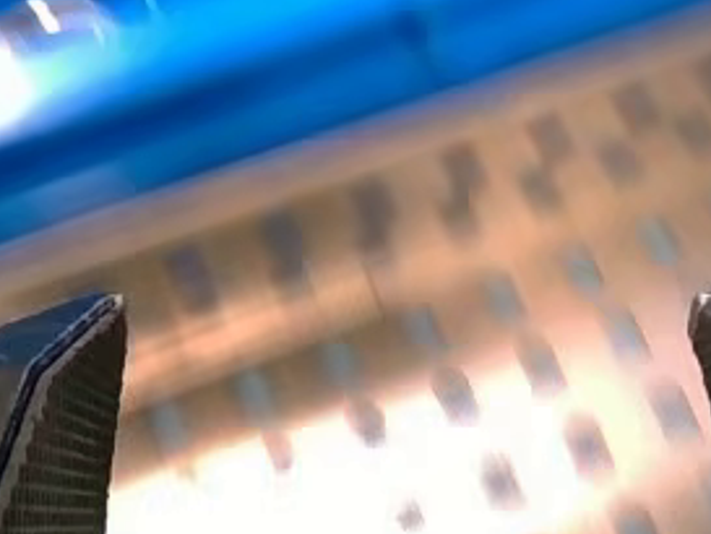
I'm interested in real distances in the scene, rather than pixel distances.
Distance of the spot at (360, 16) relative to the spot at (45, 214)? Use a full sentence.
=> Between the spot at (45, 214) and the spot at (360, 16), the distance is 6.4 cm.
What is the distance between the camera and the spot at (199, 405)? Use a full sentence.
=> From the lens, the spot at (199, 405) is about 16.7 cm away.
The spot at (360, 16) — depth? Use a full sentence.
=> Looking through the camera, the spot at (360, 16) is about 17.0 cm away.
